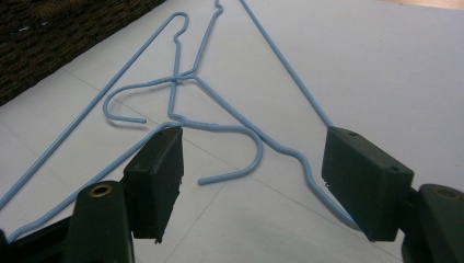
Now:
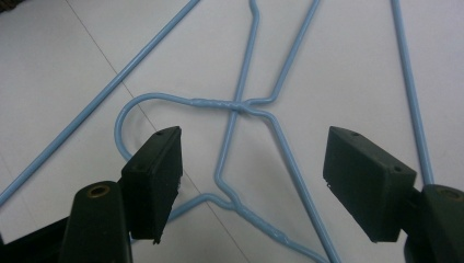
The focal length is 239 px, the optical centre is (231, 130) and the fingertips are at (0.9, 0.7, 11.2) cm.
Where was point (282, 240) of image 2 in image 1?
[216, 127]
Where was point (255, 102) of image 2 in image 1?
[185, 73]
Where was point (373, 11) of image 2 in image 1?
[243, 23]
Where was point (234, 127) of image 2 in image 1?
[176, 90]
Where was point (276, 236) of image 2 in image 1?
[211, 127]
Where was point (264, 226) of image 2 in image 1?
[203, 125]
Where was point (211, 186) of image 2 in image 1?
[166, 119]
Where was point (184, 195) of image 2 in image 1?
[149, 128]
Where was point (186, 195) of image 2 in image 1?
[151, 128]
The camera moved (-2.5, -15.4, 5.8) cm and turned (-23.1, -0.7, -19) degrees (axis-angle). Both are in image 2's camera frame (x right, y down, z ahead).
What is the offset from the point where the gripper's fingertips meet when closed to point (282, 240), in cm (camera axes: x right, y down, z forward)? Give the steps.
Match in image 1: (216, 127)
Lens distortion: small
Without the rotation = (216, 127) rotated by (23.1, 0.7, 19) degrees = (237, 22)
Parallax in y = 22 - 240 = -218 px
Pixels from centre = 22 - 130 = -108 px
Depth = (focal length × move down - pixels from centre × move ahead) / parallax = (239 × (-15.4) - (-108) × 5.8) / (-218) = (-3680.6 - (-626.4)) / (-218) = -3054.2 / (-218) = 14.0 cm
Right of the camera = (x - centre x) × depth / focal length = (282 - 231) × 14.0 / 239 = 3.0 cm
Down from the camera = (y - centre y) × depth / focal length = (240 - 130) × 14.0 / 239 = 6.4 cm
From the fingertips = (right, down, depth) - fingertips = (3.0, 6.4, 14.0) - (0.9, 0.7, 11.2) = (2.1, 5.7, 2.8) cm
If I closed now, would that point be between the fingertips? no
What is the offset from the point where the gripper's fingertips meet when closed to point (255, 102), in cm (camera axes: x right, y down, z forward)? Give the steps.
Match in image 1: (185, 73)
Lens distortion: small
Without the rotation = (185, 73) rotated by (23.1, 0.7, 19) degrees = (222, -60)
Parallax in y = -60 - 102 = -162 px
Pixels from centre = -60 - 130 = -190 px
Depth = (focal length × move down - pixels from centre × move ahead) / parallax = (239 × (-15.4) - (-190) × 5.8) / (-162) = (-3680.6 - (-1102)) / (-162) = -2578.6 / (-162) = 15.9 cm
Right of the camera = (x - centre x) × depth / focal length = (255 - 231) × 15.9 / 239 = 1.6 cm
Down from the camera = (y - centre y) × depth / focal length = (102 - 130) × 15.9 / 239 = -1.9 cm
From the fingertips = (right, down, depth) - fingertips = (1.6, -1.9, 15.9) - (0.9, 0.7, 11.2) = (0.7, -2.6, 4.7) cm
If I closed now, would that point be between the fingertips? no
